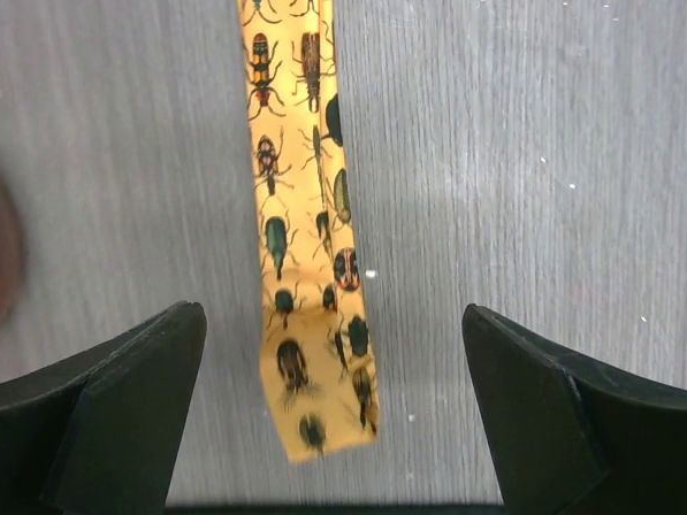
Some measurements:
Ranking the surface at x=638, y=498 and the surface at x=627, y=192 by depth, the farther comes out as the surface at x=627, y=192.
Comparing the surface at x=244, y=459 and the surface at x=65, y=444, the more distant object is the surface at x=244, y=459.
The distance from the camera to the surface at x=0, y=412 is 63 mm.
